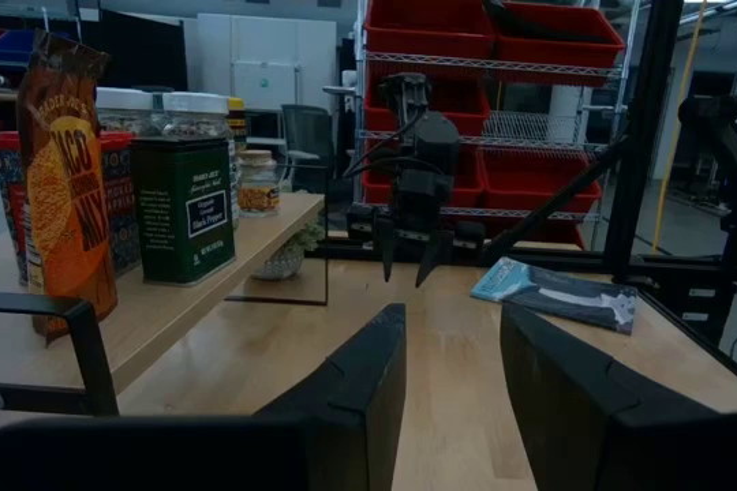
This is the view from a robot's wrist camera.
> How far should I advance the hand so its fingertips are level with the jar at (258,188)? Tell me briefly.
Approximately 30.2 cm.
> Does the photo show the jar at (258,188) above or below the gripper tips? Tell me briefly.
The jar at (258,188) appears above the gripper tips in the photo.
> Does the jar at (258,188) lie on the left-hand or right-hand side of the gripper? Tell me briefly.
Looks like left.
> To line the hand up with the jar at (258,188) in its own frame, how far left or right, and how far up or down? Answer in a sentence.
The gripper should go 15.8 cm to the left and 3.0 cm down.
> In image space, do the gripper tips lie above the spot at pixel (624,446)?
Yes.
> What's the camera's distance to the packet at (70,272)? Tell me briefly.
About 18.9 cm from the camera.
